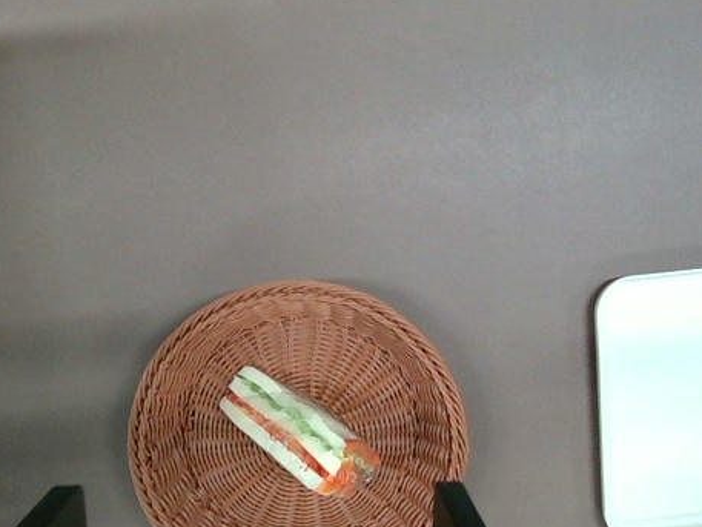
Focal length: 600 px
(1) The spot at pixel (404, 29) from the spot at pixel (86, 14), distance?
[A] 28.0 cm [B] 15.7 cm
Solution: A
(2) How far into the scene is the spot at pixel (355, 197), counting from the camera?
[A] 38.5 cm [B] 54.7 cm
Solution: B
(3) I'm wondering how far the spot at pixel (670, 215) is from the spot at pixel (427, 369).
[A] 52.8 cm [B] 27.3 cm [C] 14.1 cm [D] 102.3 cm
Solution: B
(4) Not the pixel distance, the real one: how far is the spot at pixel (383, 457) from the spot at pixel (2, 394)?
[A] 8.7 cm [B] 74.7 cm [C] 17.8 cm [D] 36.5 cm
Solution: D
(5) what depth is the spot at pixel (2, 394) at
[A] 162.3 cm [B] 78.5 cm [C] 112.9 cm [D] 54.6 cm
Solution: D
